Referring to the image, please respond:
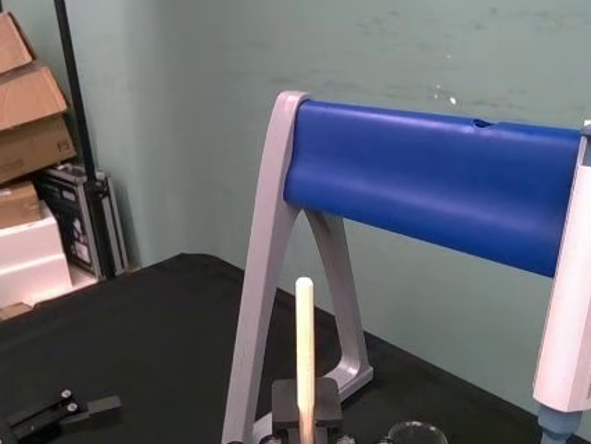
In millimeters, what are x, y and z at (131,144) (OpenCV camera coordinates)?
(-453, -212, 1476)

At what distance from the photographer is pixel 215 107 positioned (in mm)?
1134

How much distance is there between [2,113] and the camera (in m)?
1.515

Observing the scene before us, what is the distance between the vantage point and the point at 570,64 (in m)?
0.618

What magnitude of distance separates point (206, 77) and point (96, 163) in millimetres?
718

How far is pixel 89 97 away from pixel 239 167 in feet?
2.331

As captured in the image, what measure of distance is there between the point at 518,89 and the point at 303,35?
375 millimetres

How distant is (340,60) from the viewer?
85.6 centimetres

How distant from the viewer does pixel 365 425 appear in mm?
465

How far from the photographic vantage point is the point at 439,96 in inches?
29.56

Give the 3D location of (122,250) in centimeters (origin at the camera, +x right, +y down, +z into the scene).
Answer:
(-52.1, 8.5, 163.0)

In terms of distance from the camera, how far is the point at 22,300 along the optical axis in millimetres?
1593

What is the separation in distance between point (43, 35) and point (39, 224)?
652 mm

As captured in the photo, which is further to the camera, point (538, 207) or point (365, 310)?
point (365, 310)

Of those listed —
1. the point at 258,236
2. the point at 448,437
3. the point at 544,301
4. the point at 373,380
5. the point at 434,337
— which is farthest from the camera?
the point at 434,337

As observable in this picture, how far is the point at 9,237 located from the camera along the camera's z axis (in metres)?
1.519

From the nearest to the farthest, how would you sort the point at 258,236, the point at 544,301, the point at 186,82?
the point at 258,236
the point at 544,301
the point at 186,82

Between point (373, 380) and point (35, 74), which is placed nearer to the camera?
point (373, 380)

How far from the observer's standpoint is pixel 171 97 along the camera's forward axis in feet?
4.113

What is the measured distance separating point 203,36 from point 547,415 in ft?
3.331

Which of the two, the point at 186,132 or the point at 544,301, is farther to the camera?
the point at 186,132

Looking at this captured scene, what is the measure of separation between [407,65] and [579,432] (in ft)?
1.794

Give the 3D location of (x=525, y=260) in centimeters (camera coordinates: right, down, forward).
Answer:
(11.0, 1.8, 26.9)
